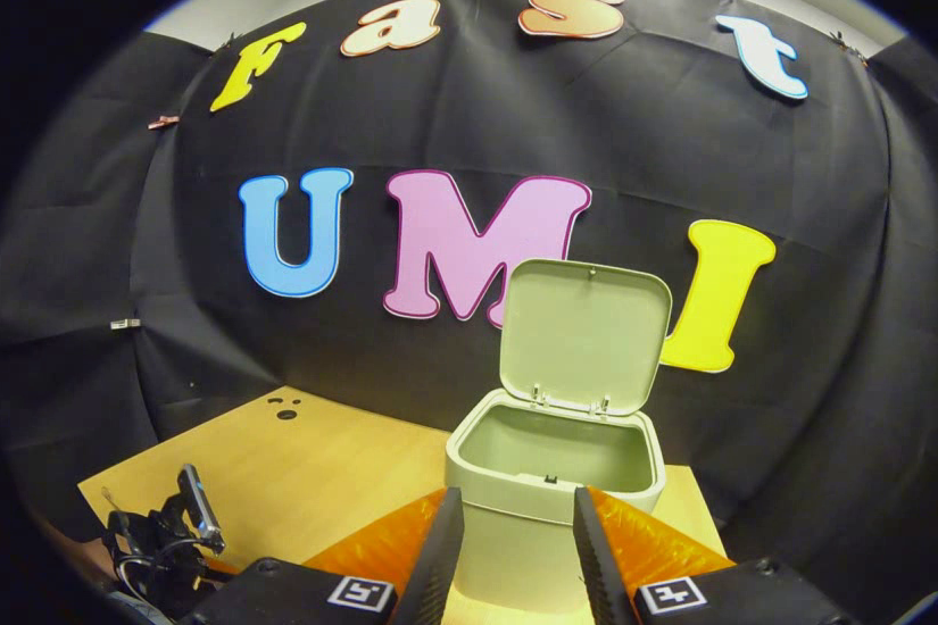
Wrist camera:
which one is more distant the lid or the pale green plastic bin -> pale green plastic bin
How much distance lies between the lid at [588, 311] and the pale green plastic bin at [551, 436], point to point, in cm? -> 20.3
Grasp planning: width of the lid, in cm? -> 19.0
